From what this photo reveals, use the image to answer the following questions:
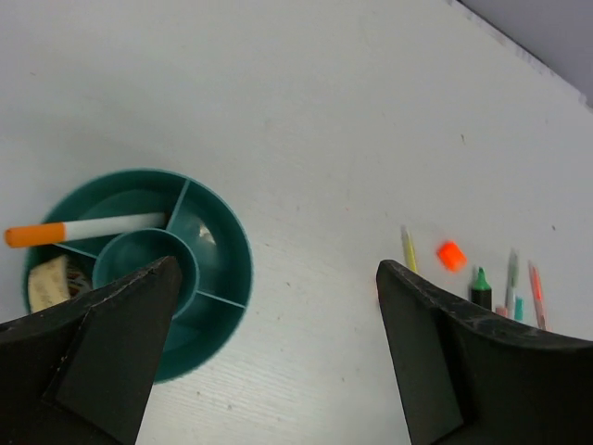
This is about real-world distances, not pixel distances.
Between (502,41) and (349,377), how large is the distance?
1.699ft

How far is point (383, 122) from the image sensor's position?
0.441 metres

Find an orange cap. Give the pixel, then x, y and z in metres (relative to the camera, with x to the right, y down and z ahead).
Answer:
(37, 235), at (-0.153, 0.005, 0.218)

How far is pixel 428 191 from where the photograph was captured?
1.498 ft

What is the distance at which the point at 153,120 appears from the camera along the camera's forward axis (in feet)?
1.143

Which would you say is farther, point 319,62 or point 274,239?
point 319,62

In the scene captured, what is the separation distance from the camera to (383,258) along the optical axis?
42.6 centimetres

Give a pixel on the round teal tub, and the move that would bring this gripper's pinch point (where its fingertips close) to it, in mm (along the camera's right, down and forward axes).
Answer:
(242, 256), offset (-32, 7, 135)

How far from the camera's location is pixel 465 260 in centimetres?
45.3

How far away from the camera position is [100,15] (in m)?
0.339

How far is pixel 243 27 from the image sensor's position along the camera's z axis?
38.7 centimetres

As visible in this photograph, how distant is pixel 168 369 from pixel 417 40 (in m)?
0.477

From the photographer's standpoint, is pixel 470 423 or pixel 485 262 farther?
pixel 485 262

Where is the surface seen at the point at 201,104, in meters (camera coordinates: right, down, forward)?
(-0.089, -0.123, 0.366)

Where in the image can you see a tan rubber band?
(44, 284)

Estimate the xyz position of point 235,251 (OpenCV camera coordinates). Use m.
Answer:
(-0.043, 0.021, 0.293)

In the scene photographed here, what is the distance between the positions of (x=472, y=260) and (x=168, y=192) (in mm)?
386

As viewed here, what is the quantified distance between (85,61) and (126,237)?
20.8cm

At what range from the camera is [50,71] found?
0.321 meters

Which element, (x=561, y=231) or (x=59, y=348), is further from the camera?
(x=561, y=231)
